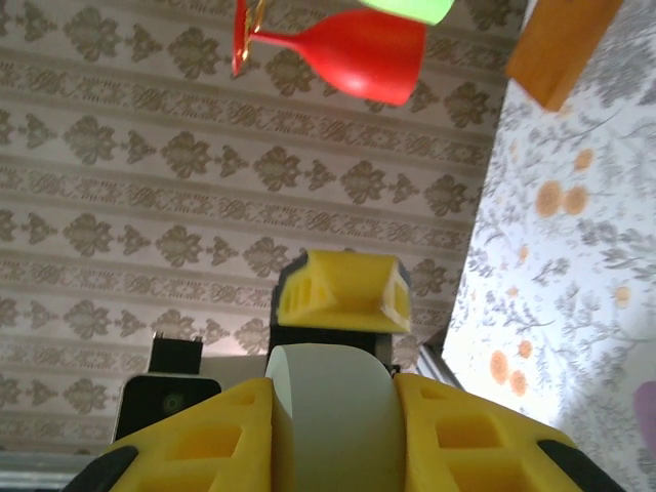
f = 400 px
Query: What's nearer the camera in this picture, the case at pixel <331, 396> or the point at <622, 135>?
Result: case at pixel <331, 396>
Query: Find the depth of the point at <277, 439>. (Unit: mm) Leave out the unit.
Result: 73
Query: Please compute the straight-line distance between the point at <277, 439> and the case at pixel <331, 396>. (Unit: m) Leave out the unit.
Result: 0.013
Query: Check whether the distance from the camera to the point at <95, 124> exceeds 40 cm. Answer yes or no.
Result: Yes
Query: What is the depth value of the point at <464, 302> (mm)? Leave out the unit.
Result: 575
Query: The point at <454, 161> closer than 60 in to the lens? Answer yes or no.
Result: Yes
